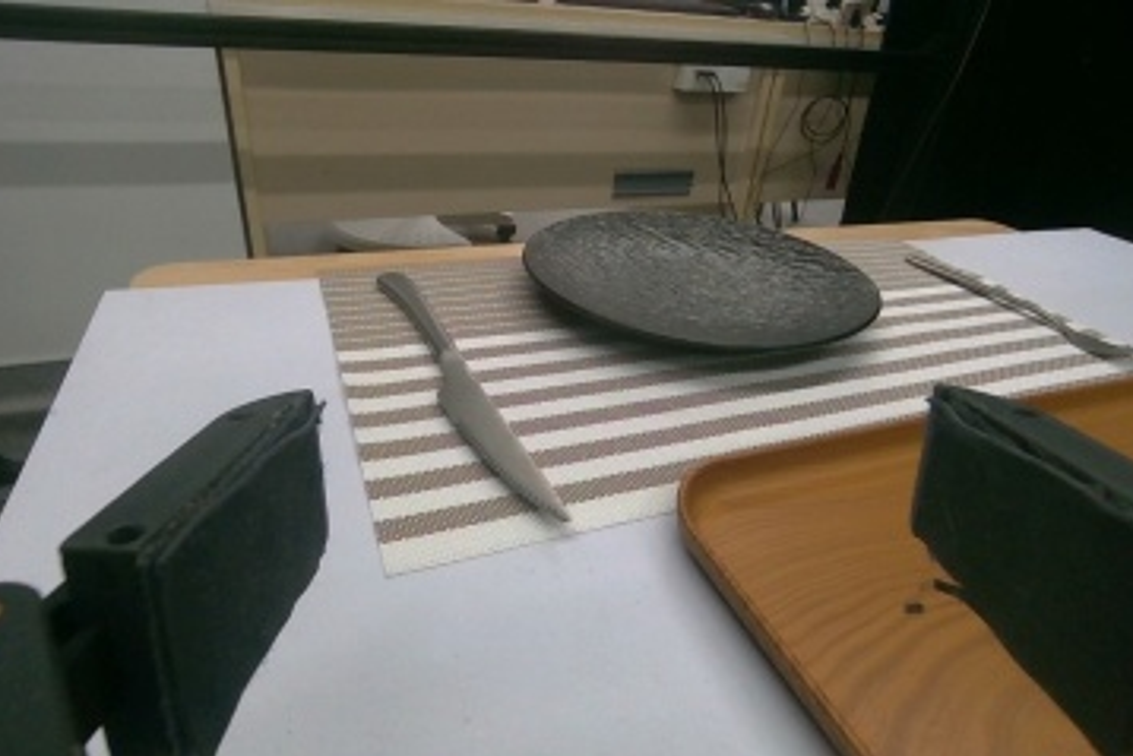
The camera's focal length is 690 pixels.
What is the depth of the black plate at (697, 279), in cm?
38.5
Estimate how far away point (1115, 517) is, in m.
0.066
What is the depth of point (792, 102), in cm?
163.7
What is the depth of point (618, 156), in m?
1.563
